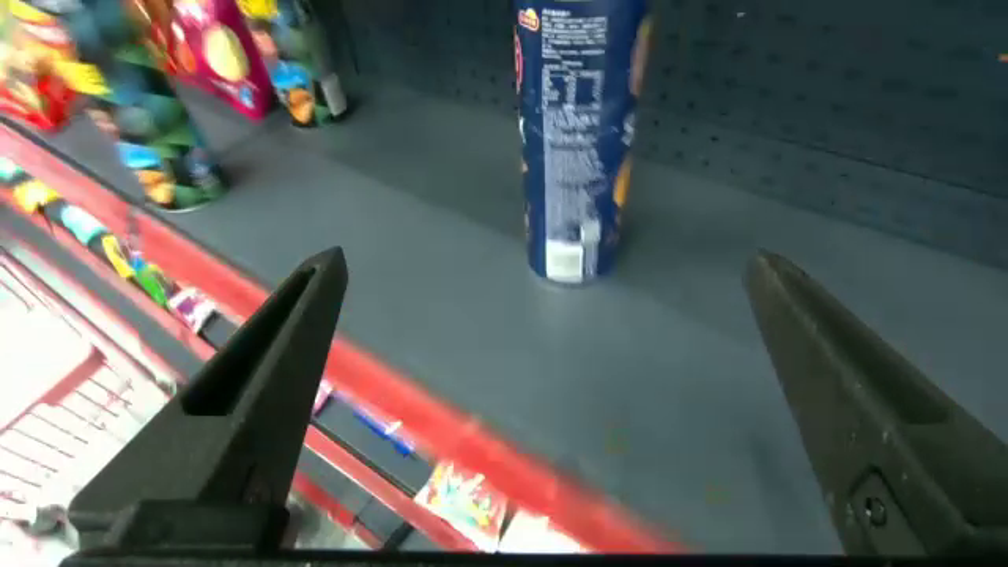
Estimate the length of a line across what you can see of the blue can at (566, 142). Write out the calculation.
Actual size ≈ 5.9 cm
Edge pixels: (522, 142), (633, 142)
Size in pixels = 633 - 522 = 111 px
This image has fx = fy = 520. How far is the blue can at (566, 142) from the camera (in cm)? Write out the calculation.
Depth = focal length × actual size / size in pixels = 520 × 5.9 / 111 = 27.6 cm
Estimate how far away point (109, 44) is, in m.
0.35
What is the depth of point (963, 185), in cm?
34.8
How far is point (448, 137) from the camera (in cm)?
51.7
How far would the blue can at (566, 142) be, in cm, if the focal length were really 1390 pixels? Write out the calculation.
Depth = focal length × actual size / size in pixels = 1390 × 5.9 / 111 = 73.9 cm
